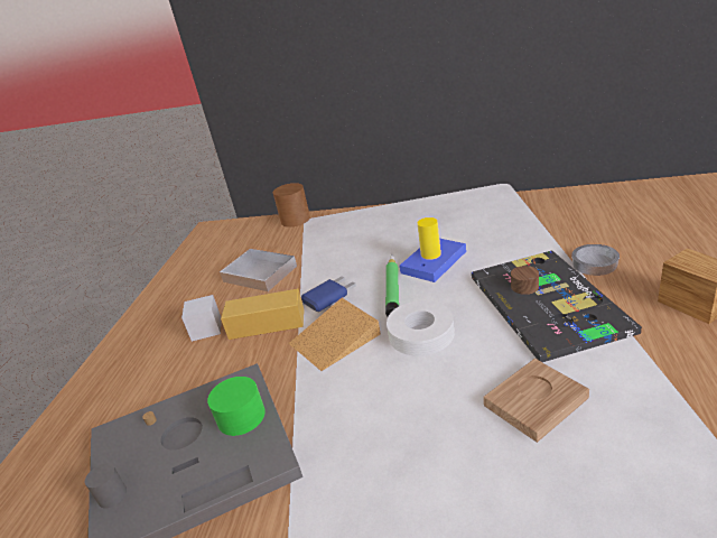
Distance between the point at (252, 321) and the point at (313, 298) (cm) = 7.7
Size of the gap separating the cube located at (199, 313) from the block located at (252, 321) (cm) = 1.3
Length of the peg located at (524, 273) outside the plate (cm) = 1.8
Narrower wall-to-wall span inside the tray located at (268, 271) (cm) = 6.0
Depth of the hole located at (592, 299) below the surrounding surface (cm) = 0.4
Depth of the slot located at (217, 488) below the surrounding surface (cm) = 0.4
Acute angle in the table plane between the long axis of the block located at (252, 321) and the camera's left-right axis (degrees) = 3
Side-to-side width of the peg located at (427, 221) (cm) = 2.5
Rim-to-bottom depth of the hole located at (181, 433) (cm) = 0.6
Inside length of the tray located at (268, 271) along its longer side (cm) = 7.6
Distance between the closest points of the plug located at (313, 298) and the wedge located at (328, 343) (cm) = 1.8
